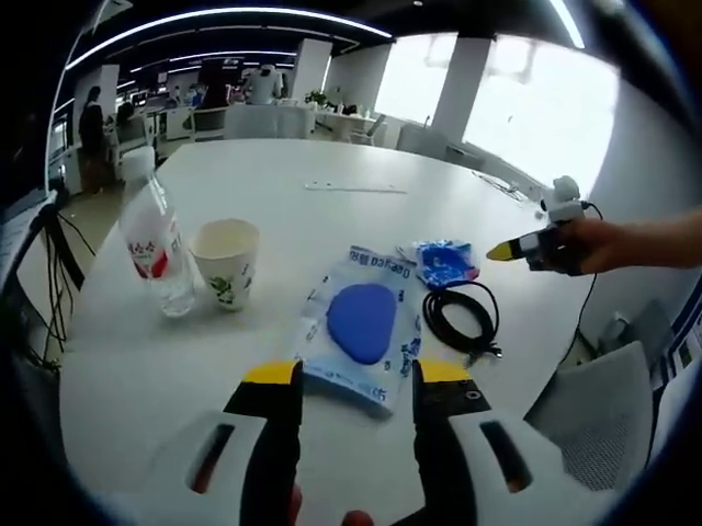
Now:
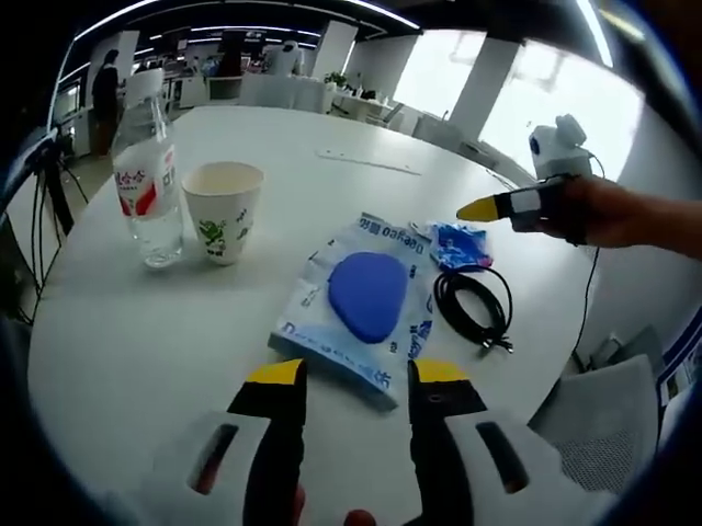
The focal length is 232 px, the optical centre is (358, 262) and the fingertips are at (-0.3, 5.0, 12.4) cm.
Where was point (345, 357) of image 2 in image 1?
[345, 379]
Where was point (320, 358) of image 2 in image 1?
[324, 382]
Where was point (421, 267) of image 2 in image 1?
[409, 291]
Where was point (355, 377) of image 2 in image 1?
[355, 395]
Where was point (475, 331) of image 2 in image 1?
[463, 342]
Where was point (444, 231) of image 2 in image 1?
[430, 251]
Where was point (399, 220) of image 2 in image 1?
[386, 247]
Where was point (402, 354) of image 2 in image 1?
[395, 371]
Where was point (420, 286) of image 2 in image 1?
[409, 308]
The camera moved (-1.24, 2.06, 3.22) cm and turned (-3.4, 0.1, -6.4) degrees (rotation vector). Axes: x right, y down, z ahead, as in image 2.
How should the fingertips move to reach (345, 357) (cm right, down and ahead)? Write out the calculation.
Same point in image 1: (345, 379)
Lens distortion: too large to triangulate
Depth by eye ≈ 15.3 cm
Right of the camera ≈ -0.9 cm
Down from the camera ≈ 6.7 cm
Offset = (right, down, depth) − fingertips = (-0.9, 6.7, 15.3) − (-0.3, 5.0, 12.4) = (-0.6, 1.7, 2.9) cm
Is that point where the fingertips would close? no
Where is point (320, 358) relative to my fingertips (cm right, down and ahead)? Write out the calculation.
Same point in image 1: (324, 382)
Lens distortion: small
Corrected for the turn = (324, 382) rotated by (3.4, -0.1, 6.4) degrees = (312, 361)
Shift in x = 312 − 320 = -8 px, too small to triangulate
Depth by eye ≈ 14.7 cm
Right of the camera ≈ -2.6 cm
Down from the camera ≈ 6.6 cm
Offset = (right, down, depth) − fingertips = (-2.6, 6.6, 14.7) − (-0.3, 5.0, 12.4) = (-2.3, 1.6, 2.3) cm
Is that point where the fingertips would close? no
